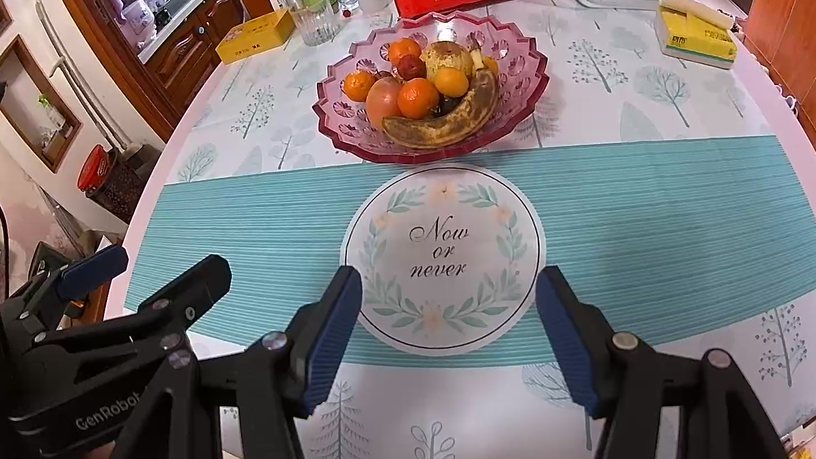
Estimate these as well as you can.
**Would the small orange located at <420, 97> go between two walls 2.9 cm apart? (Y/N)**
N

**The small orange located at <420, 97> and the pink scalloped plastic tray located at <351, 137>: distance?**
Looks like 8.8 cm.

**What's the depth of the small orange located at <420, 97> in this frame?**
That's 35.1 cm.

